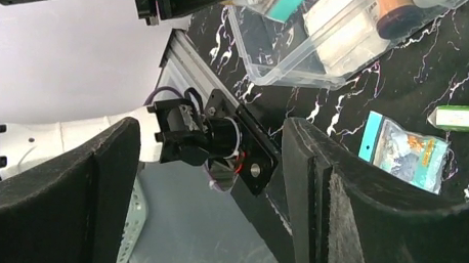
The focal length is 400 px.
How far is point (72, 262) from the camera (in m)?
0.080
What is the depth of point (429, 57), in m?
0.400
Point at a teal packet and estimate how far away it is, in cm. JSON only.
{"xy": [414, 157], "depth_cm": 38.9}
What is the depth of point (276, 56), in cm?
48.4
